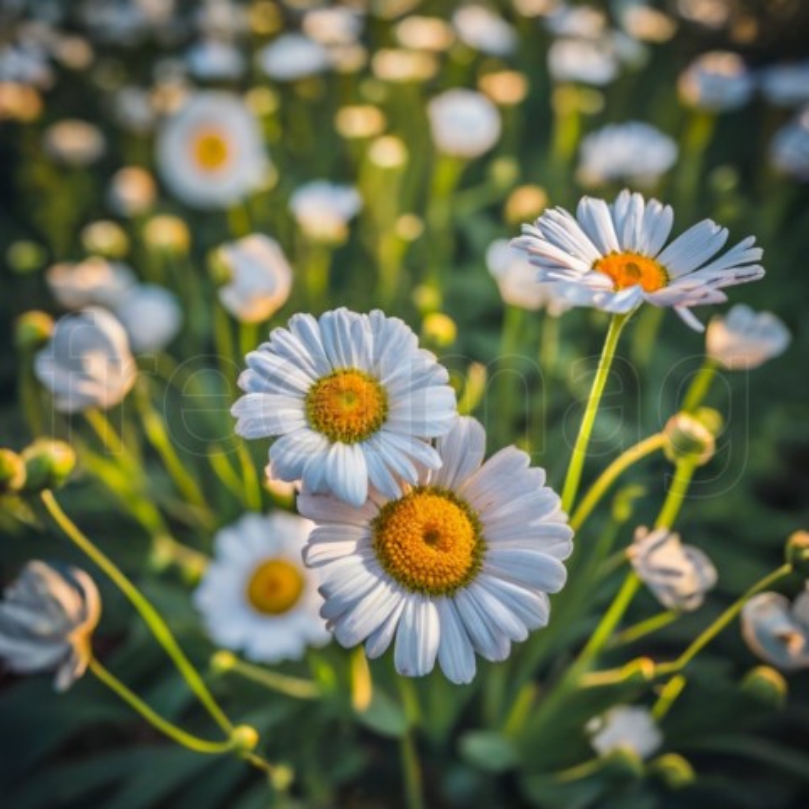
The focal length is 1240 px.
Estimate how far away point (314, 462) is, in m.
0.182
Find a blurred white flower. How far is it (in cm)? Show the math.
Pixel: (262, 590)
Endpoints: (253, 514), (272, 661)
Apparent size = sqrt((272 - 253)^2 + (661 - 514)^2) = 148 px
Physical size: about 3.2 cm
Depth = focal length * physical size / apparent size = 1240 * 3.2 / 148 = 26.8 cm
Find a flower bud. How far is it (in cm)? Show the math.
Pixel: (688, 440)
Endpoints: (668, 422), (710, 459)
Apparent size = sqrt((710 - 668)^2 + (459 - 422)^2) = 56 px
Physical size: about 1.0 cm
Depth = focal length * physical size / apparent size = 1240 * 1.0 / 56 = 22.1 cm
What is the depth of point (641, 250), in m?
0.195
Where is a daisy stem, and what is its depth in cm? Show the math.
Pixel: (140, 609)
Endpoints: (44, 491), (231, 730)
Apparent size = sqrt((231 - 44)^2 + (730 - 491)^2) = 303 px
Physical size: about 5.7 cm
Depth = focal length * physical size / apparent size = 1240 * 5.7 / 303 = 23.3 cm
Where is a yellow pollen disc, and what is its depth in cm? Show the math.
Pixel: (428, 541)
Endpoints: (380, 511), (477, 572)
Apparent size = sqrt((477 - 380)^2 + (572 - 511)^2) = 115 px
Physical size: about 1.8 cm
Depth = focal length * physical size / apparent size = 1240 * 1.8 / 115 = 19.4 cm
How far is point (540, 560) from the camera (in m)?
0.185
